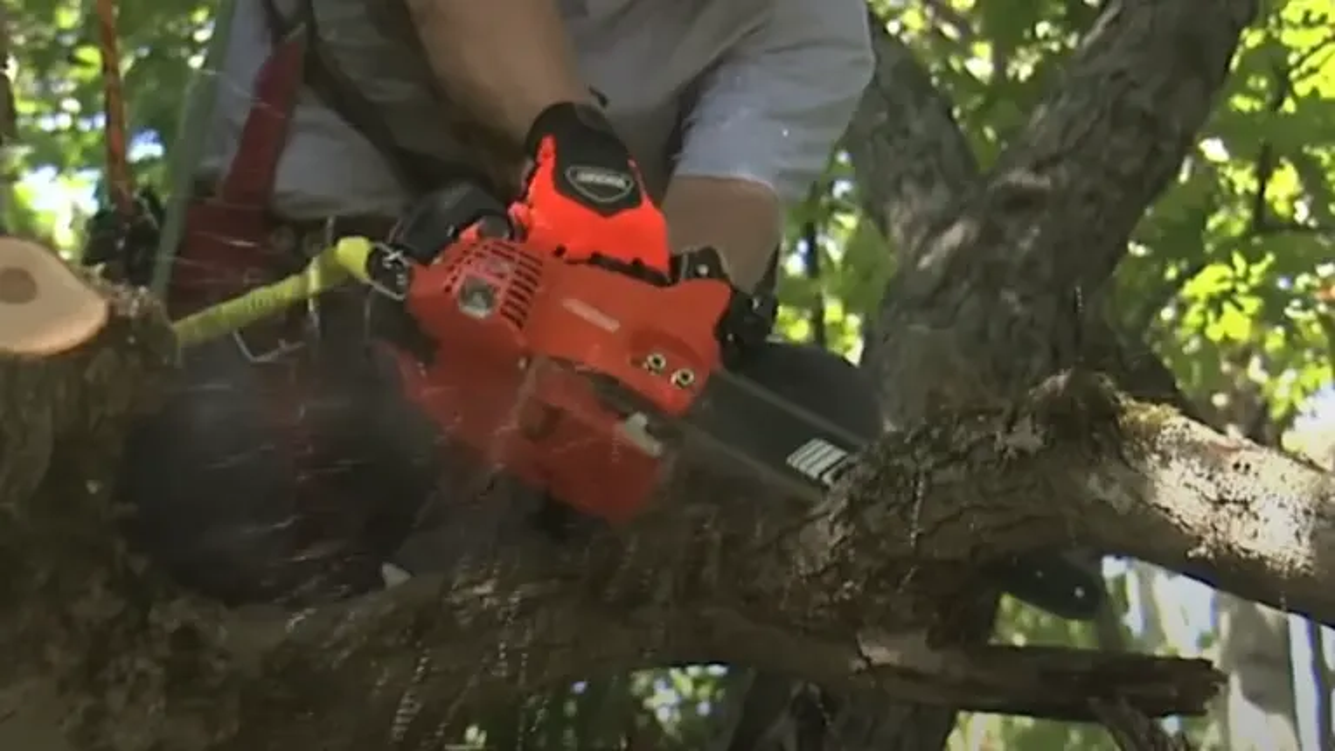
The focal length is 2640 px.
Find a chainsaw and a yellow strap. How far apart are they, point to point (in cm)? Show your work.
Chainsaw: pixel (593, 372), depth ≈ 182.3 cm
Yellow strap: pixel (278, 292), depth ≈ 181.0 cm
Difference in the image plane ≈ 22.2 cm
Depth difference = 182.3 − 181.0 = 1.3 cm
Distance = √(difference in the image plane² + depth difference²) = √(22.2² + 1.3²) = 22.2 cm
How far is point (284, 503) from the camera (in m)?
1.903
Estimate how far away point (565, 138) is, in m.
1.902
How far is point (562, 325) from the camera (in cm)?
181.8
